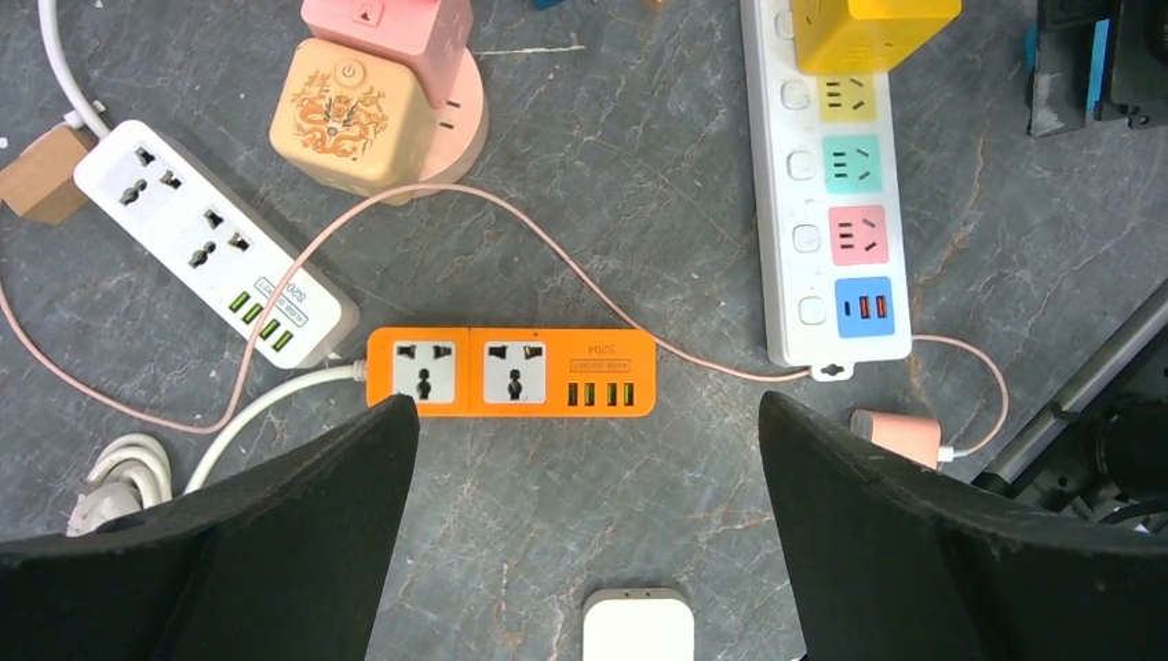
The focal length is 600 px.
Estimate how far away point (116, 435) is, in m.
0.342
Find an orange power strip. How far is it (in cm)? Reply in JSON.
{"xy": [510, 372], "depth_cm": 32.8}
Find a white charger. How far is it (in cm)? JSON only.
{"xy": [637, 627], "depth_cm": 34.4}
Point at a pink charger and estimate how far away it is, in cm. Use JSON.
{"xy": [902, 434], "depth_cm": 34.8}
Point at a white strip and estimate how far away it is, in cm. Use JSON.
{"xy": [207, 241], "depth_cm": 31.9}
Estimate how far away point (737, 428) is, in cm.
36.7
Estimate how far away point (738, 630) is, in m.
0.363
